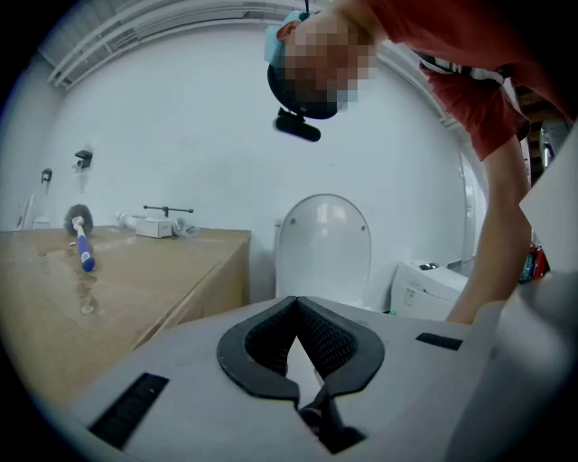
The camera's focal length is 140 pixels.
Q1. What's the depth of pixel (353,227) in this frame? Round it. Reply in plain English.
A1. Pixel (353,227) has a depth from the camera of 47 cm.

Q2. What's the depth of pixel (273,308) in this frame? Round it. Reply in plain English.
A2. Pixel (273,308) has a depth from the camera of 9 cm.

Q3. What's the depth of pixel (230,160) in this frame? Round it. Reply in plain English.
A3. Pixel (230,160) has a depth from the camera of 56 cm.

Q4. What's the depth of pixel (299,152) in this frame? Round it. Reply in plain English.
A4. Pixel (299,152) has a depth from the camera of 63 cm.

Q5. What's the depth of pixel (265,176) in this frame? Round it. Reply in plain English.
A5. Pixel (265,176) has a depth from the camera of 60 cm.

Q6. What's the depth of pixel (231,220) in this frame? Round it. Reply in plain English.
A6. Pixel (231,220) has a depth from the camera of 58 cm.

